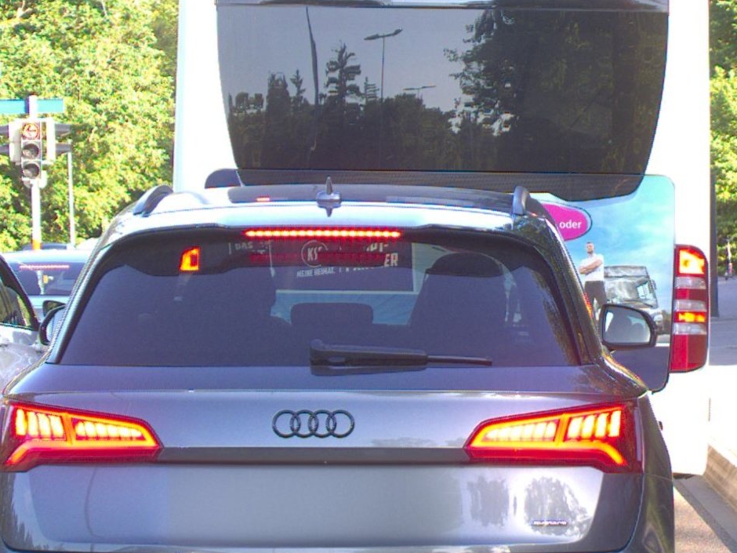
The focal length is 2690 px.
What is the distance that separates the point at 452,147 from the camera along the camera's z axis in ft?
40.4

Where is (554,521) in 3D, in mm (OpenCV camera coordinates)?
(459, 598, 6605)

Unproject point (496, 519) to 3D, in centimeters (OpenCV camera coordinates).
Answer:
(31, 59, 659)

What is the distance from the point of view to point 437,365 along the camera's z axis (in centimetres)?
656

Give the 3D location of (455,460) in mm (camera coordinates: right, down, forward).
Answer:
(214, 450, 6592)

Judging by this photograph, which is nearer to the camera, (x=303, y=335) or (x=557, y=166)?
(x=303, y=335)

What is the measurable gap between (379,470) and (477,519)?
0.28 metres

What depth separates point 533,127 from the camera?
12.4 meters

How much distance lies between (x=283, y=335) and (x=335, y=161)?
576 cm

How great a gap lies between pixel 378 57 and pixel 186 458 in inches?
232

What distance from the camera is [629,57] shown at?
40.3ft

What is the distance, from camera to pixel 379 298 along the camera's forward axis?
6655mm

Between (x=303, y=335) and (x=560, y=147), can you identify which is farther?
(x=560, y=147)

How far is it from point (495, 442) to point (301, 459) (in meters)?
0.48

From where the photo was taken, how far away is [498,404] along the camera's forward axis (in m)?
6.62

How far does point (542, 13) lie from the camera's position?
1232 cm

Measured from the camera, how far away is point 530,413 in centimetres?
655

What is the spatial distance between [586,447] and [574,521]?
0.68 feet

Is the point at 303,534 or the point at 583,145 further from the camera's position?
the point at 583,145

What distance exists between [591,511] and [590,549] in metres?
0.10

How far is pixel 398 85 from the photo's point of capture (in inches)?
486
